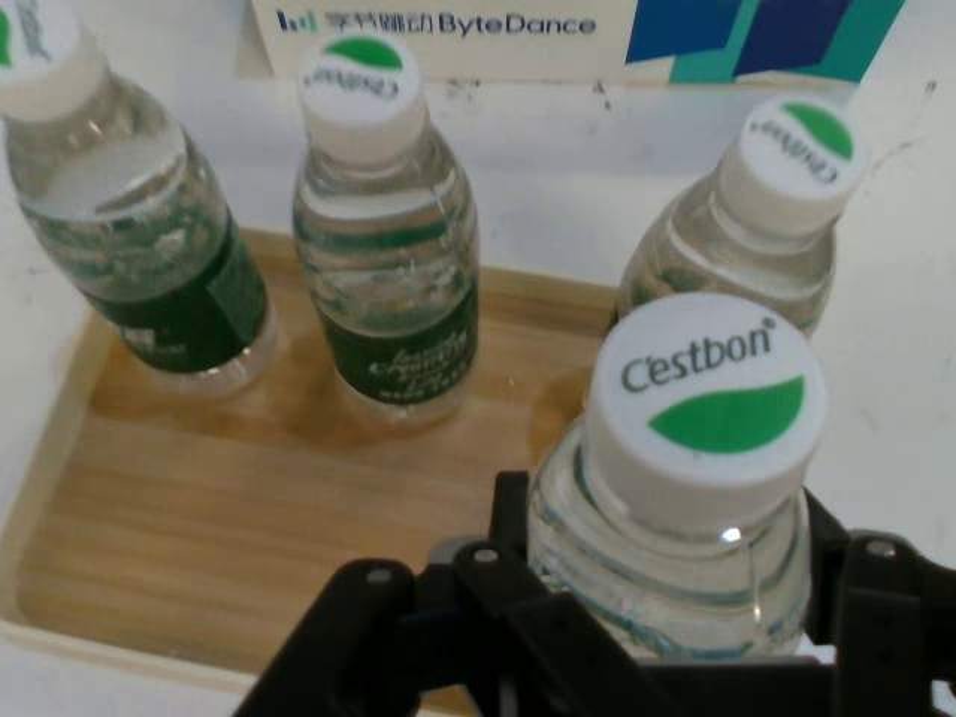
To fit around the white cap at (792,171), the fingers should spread 0.030 m.
